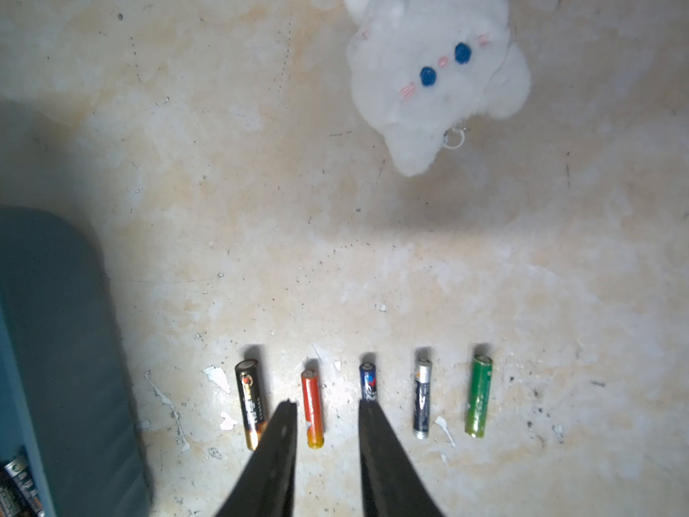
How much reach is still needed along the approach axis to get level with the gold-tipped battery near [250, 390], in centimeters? roughly 5.7 cm
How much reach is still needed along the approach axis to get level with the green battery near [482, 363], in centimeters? roughly 5.7 cm
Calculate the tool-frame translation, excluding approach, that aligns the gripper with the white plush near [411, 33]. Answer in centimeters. right 3.4 cm, then up 11.0 cm
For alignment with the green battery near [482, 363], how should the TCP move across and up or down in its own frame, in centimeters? right 8.8 cm, then down 3.4 cm
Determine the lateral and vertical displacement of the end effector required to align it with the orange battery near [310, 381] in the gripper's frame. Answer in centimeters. left 0.7 cm, then down 5.1 cm
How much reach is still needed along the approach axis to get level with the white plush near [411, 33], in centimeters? roughly 8.1 cm
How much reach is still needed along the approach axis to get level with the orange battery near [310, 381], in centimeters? roughly 6.0 cm
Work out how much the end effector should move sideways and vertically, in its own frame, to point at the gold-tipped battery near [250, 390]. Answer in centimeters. left 4.2 cm, then down 5.5 cm
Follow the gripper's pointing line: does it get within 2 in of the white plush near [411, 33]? no
